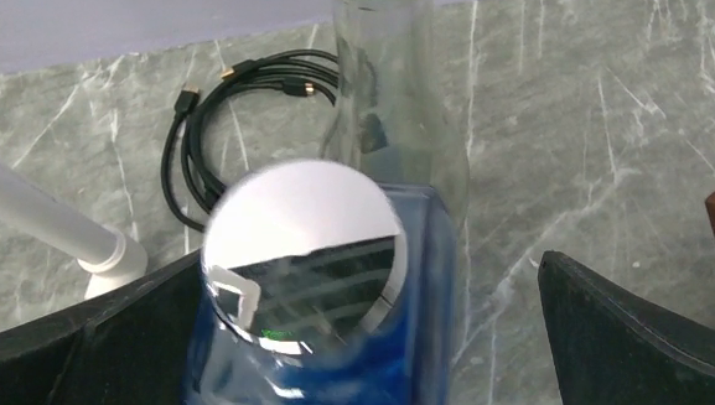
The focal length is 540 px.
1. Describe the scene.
A blue container with a shiny, rounded white top is close to the camera, between two dark gripper fingers. Behind it are a clear glass or plastic vessel and a coiled black cable on a grey marbled surface. A white tube-like object comes in from the left, and a bit of something brown shows at the right edge.
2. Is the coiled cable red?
No, the coiled cable is black.
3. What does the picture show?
A blue container with a white top sits between dark gripper fingers above a grey marbled surface, with a clear vessel and a coiled black cable behind it.
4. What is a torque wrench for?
It tightens a bolt or nut to a chosen torque.
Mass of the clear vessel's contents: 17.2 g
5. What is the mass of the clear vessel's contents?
17.2 g
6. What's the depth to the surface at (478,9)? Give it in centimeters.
48.8 cm
